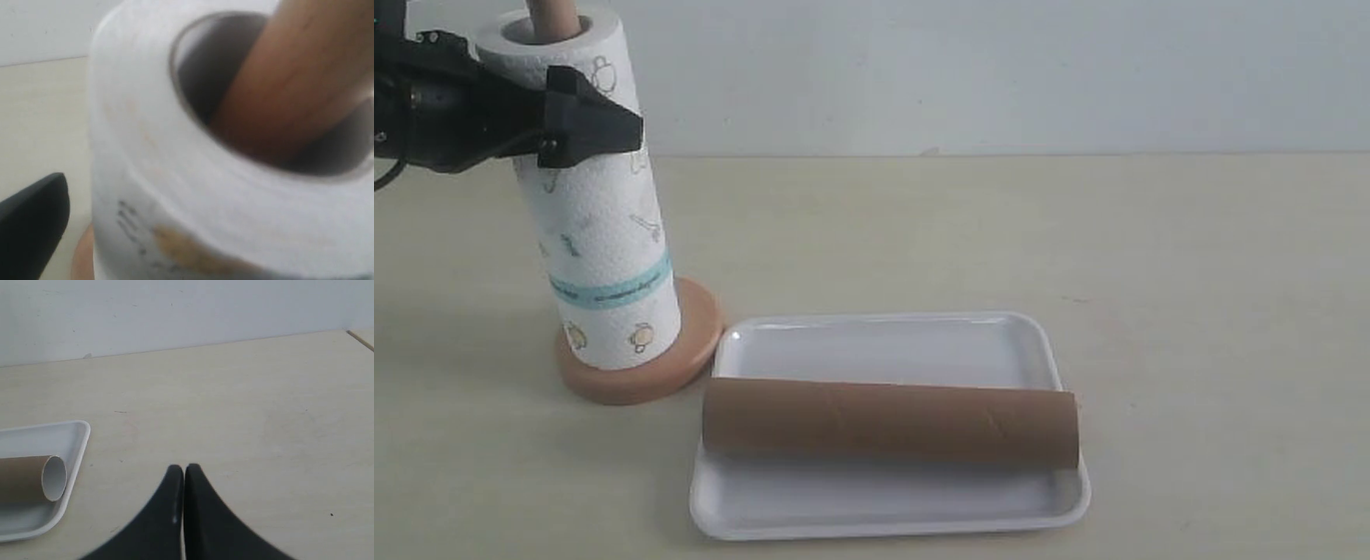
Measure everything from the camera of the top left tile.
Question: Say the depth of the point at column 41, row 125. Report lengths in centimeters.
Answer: 34

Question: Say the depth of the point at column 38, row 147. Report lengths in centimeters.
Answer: 32

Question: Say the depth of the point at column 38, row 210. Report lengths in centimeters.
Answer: 10

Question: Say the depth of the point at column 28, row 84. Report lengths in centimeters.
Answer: 37

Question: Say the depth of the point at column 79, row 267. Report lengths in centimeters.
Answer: 25

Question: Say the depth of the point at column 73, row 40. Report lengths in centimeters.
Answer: 39

